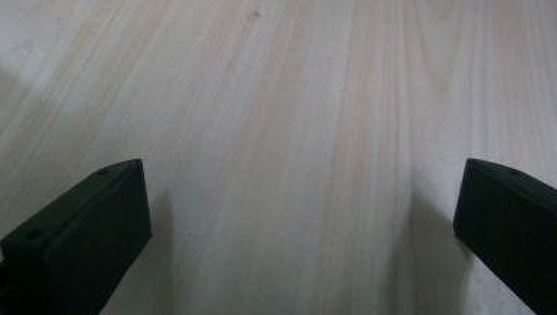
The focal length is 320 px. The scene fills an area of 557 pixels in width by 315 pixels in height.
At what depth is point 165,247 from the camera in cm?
9.3

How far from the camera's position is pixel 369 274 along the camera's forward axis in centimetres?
9.2

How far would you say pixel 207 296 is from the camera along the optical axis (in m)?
0.09

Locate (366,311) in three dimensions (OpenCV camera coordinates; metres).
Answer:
(0.024, 0.042, 0.088)

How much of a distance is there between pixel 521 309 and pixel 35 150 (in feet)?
0.51

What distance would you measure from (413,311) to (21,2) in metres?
0.20

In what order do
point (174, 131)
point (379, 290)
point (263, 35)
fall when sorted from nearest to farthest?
point (379, 290)
point (174, 131)
point (263, 35)

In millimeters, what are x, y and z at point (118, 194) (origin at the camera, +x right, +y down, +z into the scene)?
(-36, 8, 70)

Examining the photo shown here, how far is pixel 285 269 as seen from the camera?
0.09m

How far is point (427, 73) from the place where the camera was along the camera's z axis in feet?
0.41

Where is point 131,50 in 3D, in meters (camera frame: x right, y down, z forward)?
(-0.060, -0.044, 0.126)

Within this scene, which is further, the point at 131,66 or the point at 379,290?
the point at 131,66

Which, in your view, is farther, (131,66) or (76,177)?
(131,66)

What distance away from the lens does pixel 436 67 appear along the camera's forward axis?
0.13m

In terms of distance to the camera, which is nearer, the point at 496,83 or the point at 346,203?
the point at 346,203

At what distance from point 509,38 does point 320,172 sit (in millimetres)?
104

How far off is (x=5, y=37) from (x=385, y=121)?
0.16 m

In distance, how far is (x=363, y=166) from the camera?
10.6 centimetres

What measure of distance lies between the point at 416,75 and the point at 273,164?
68mm

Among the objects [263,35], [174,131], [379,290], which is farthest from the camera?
[263,35]

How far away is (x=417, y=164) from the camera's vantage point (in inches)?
4.22

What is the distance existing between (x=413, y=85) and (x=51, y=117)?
135 millimetres

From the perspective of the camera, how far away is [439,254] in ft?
0.31
